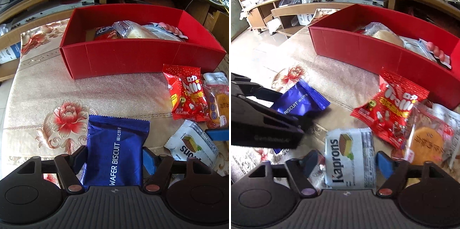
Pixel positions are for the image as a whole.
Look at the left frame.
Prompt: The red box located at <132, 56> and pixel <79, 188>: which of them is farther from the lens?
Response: red box located at <132, 56>

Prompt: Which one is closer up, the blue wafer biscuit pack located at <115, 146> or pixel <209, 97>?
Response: blue wafer biscuit pack located at <115, 146>

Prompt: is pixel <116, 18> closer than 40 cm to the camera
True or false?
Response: True.

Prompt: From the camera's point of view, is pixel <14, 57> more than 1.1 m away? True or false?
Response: False.

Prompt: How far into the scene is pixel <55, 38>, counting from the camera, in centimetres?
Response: 27.4

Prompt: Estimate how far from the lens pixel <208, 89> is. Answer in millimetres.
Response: 165

